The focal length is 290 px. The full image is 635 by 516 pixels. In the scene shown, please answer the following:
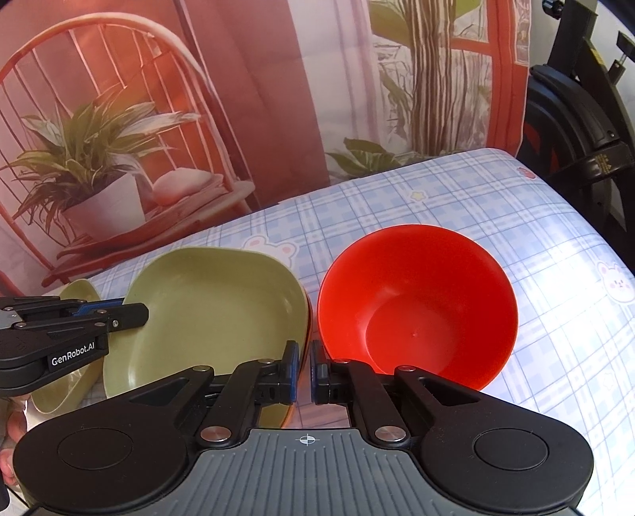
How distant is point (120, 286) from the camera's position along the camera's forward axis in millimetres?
305

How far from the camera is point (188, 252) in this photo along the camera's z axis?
7.69 inches

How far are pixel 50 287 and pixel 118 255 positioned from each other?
0.682 ft

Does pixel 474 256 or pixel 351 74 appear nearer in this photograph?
pixel 474 256

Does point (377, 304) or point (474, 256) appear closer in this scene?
point (474, 256)

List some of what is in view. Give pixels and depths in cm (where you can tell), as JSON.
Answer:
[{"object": "tablecloth", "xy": [556, 254], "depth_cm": 19.8}, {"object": "black exercise bike", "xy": [575, 127]}, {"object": "red bowl", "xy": [417, 305], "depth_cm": 20.4}]

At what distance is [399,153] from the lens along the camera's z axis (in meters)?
0.425

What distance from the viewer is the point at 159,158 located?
34.4 centimetres

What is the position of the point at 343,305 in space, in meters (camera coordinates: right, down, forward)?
(0.025, 0.018, 0.183)

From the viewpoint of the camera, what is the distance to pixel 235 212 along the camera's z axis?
0.454m

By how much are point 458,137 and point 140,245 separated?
0.549 metres

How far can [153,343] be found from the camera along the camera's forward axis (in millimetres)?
188

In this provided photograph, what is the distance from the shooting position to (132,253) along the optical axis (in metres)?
0.440

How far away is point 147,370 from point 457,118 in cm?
50.8

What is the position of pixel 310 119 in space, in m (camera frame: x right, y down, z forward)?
(0.010, -0.210, 0.360)

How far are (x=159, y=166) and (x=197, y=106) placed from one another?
0.101 meters

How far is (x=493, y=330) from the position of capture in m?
0.152

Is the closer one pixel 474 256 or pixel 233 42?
pixel 474 256
